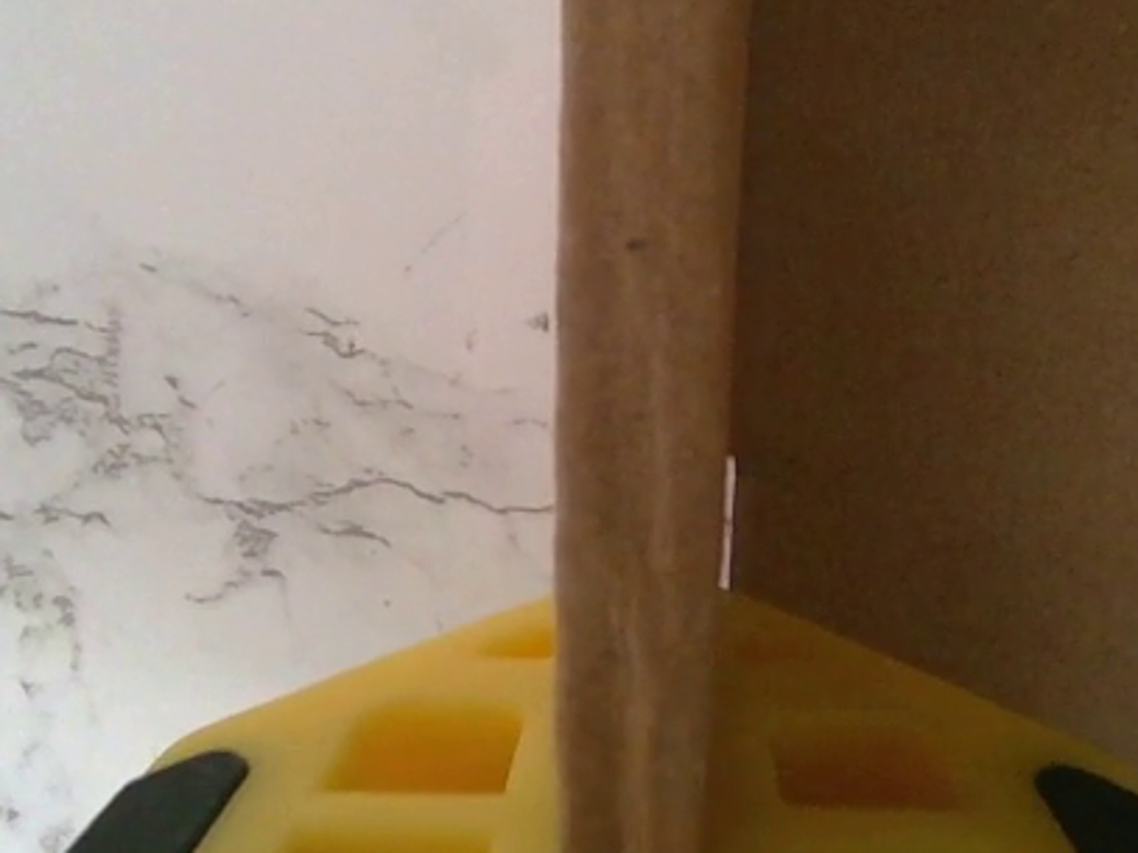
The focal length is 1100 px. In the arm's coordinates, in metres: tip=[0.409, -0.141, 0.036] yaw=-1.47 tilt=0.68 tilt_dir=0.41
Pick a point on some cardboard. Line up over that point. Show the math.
Cardboard: at (1131, 406)
Going straight down, the gripper lands at: (695, 609)
Offset right in the picture ~ 0.043 m
Offset up in the picture ~ 0.022 m
Picture right, in the arm's axes = (cos(yaw), sin(yaw)) = (cos(-1.47), sin(-1.47)) = (0.101, -0.995)
Picture up, in the arm's axes = (-sin(yaw), cos(yaw)) = (0.995, 0.101)
Move = offset right * picture right + offset up * picture up = 0.043 * (0.101, -0.995) + 0.022 * (0.995, 0.101) = (0.026, -0.041) m
New position = tip + move = (0.409, -0.141) + (0.026, -0.041) = (0.435, -0.182) m
Distance to move = sqrt(0.026**2 + (-0.041)**2) = 0.049 m
Lined up before moving (within 0.02 m)? 0.049 >= 0.02, so no
